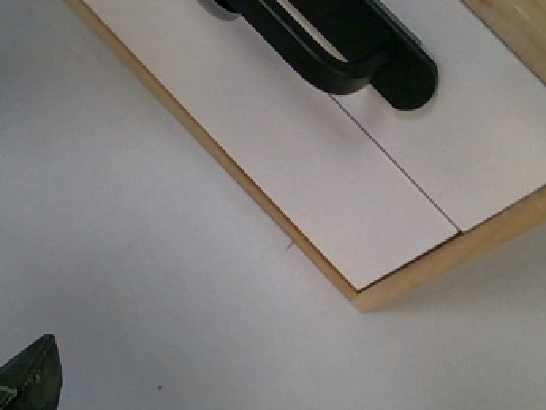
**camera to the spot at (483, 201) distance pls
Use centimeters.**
About 25.7 cm.

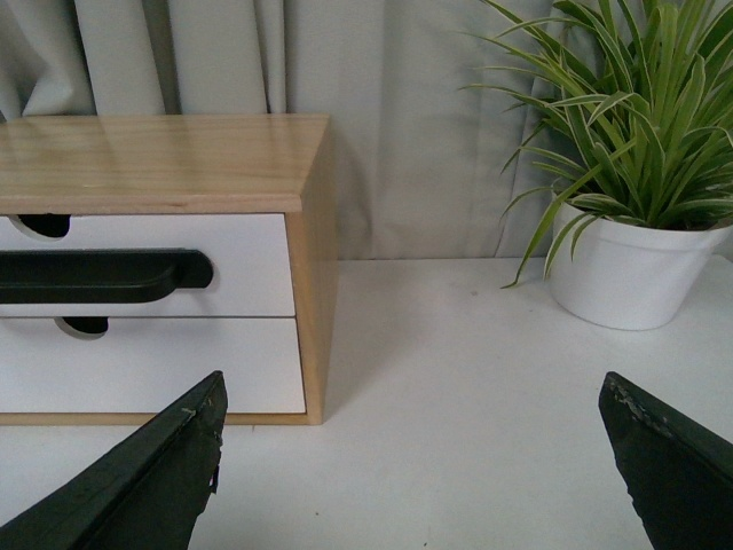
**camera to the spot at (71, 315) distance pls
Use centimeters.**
About 31.6 cm.

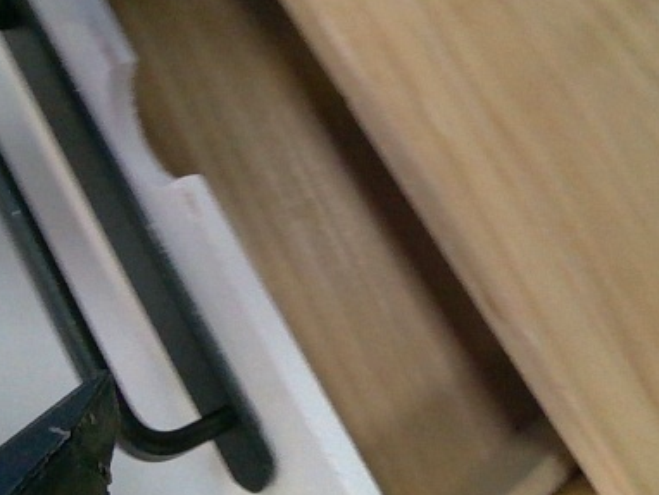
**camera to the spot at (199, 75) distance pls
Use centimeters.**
About 29.7 cm.

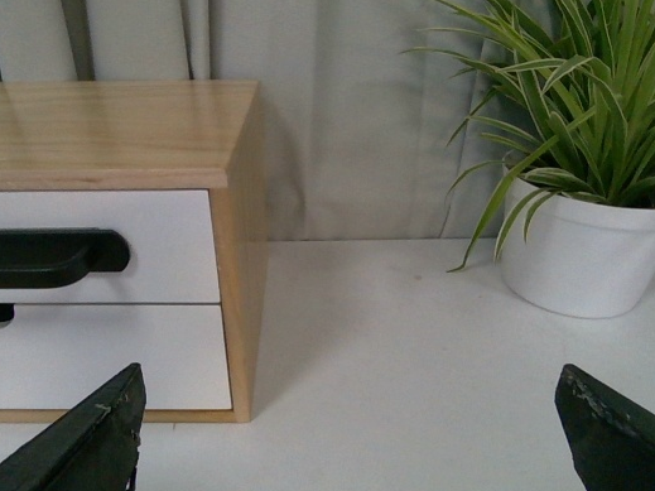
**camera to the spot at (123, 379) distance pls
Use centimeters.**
About 8.9 cm.

